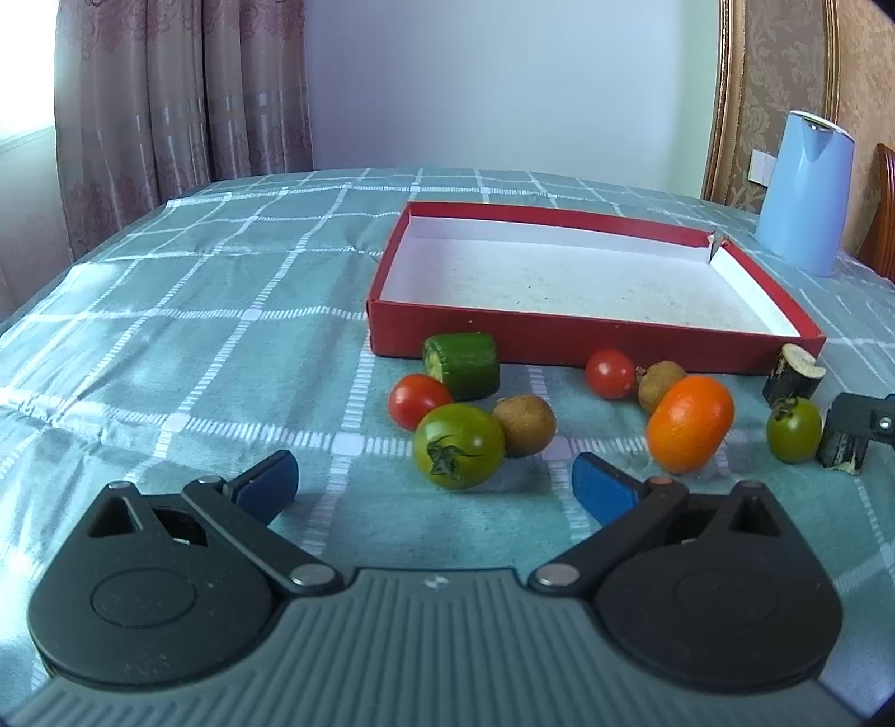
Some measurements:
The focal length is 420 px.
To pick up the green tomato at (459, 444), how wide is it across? 34 mm
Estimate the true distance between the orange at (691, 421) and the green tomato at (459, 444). 93 mm
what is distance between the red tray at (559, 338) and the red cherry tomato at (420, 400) 81 mm
